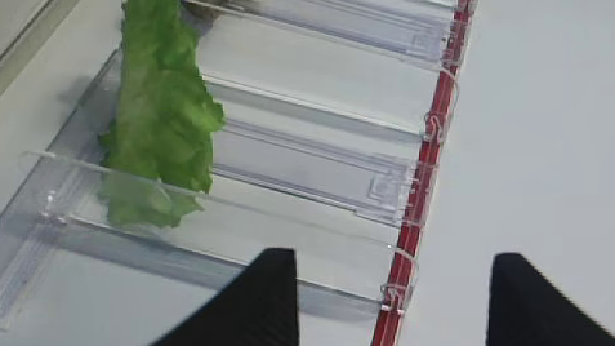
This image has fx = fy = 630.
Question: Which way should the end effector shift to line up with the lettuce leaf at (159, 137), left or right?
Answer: For the lettuce leaf at (159, 137), it's left.

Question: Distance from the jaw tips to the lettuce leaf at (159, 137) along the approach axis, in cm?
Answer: 14.9 cm.

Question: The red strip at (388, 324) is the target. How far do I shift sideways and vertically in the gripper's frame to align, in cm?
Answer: Move the gripper 0.5 cm left and 11.3 cm down.

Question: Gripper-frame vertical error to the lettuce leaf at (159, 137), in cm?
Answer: You'd move 2.4 cm down.

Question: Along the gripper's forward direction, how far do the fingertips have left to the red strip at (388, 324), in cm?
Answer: Around 13.8 cm to go.

